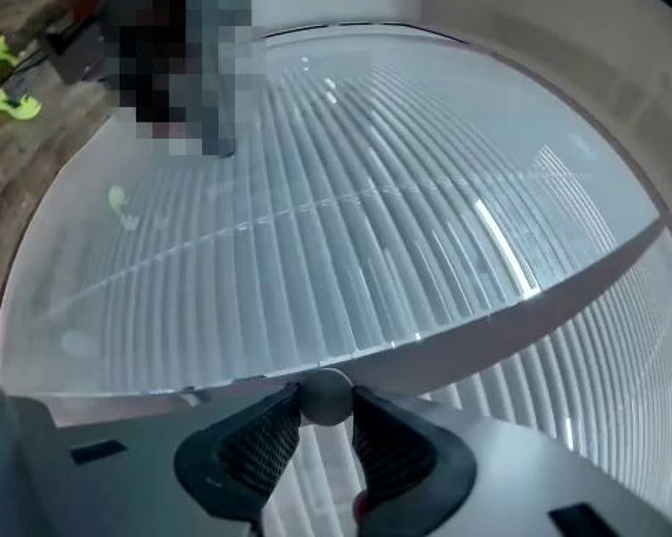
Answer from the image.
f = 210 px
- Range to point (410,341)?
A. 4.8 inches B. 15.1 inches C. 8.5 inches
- A
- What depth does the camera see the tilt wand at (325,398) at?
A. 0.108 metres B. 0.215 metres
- A
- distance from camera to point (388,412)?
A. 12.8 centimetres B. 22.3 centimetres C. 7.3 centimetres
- C
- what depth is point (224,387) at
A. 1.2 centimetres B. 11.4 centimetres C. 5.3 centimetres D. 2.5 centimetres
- B
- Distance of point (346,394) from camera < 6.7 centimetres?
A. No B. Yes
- A
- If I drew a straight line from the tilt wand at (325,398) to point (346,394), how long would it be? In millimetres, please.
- 13 millimetres
